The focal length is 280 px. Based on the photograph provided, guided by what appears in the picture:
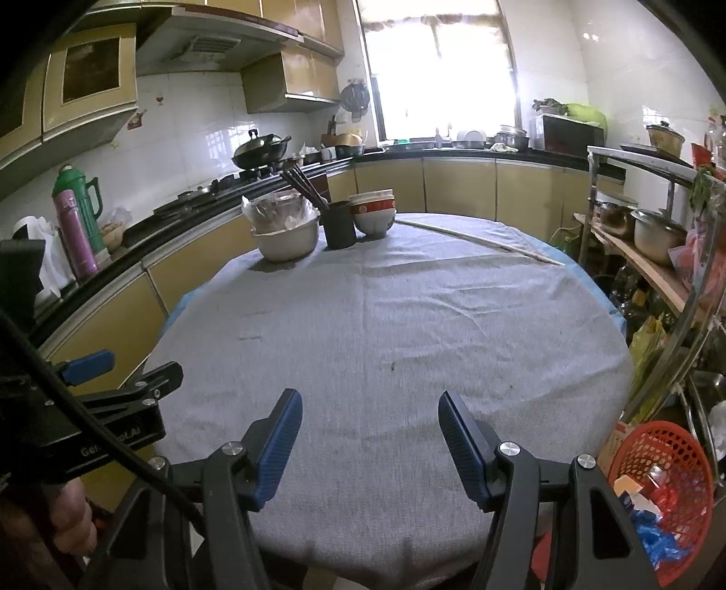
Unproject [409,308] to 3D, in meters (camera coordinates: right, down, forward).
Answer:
(0.062, -0.017, 0.410)

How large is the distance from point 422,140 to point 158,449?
7.528ft

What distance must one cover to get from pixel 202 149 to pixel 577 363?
170.6 centimetres

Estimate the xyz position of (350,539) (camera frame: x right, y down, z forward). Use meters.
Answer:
(-0.013, 0.171, 0.169)

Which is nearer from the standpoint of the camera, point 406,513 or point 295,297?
point 406,513

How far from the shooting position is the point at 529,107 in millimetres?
1268

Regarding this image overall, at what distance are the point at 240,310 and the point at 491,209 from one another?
4.862 feet

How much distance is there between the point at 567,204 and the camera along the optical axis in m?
1.208

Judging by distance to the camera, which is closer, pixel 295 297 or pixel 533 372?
pixel 533 372

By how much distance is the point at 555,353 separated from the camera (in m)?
0.287

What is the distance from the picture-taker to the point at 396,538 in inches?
6.50

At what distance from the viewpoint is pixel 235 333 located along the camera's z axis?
0.419 metres

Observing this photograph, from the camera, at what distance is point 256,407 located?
29.2 centimetres

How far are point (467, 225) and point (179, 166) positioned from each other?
134.1cm

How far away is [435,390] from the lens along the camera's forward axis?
0.926 ft

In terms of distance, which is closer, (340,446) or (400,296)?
(340,446)

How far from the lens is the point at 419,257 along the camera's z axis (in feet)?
1.816

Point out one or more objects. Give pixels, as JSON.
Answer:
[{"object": "red basket", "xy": [662, 494]}]
